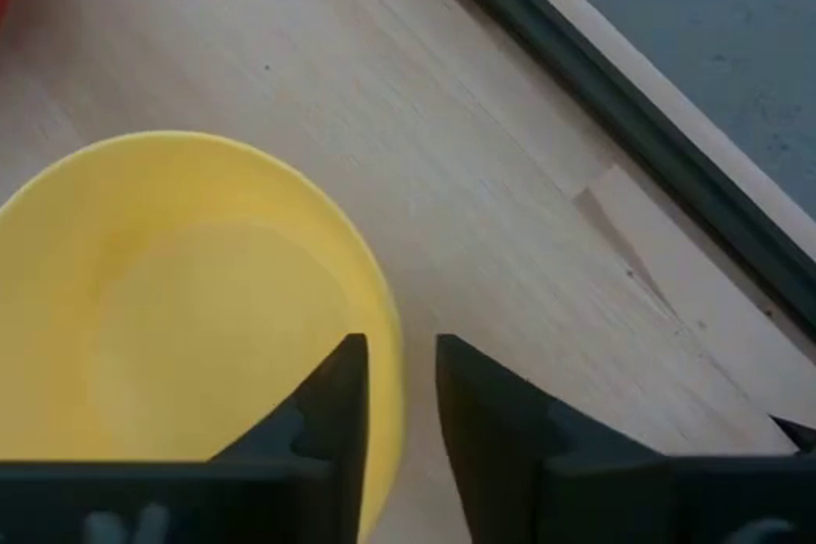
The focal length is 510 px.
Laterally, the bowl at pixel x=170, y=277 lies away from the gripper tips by 68 millimeters to the left.
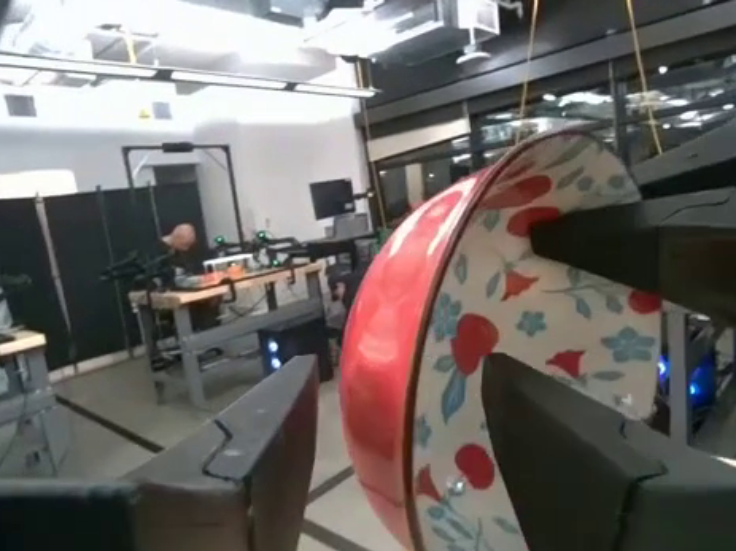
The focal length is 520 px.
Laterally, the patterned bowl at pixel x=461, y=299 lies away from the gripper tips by 23 millimeters to the right.
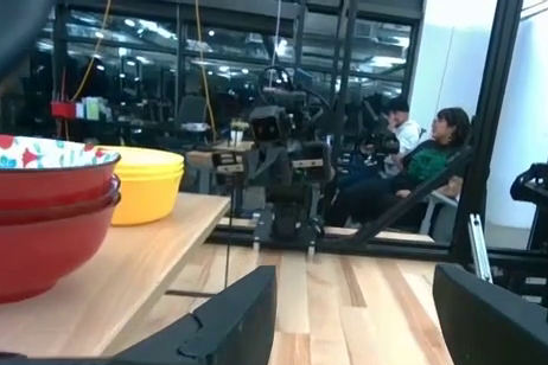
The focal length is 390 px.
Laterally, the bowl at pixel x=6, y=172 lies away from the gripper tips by 147 millimeters to the left.
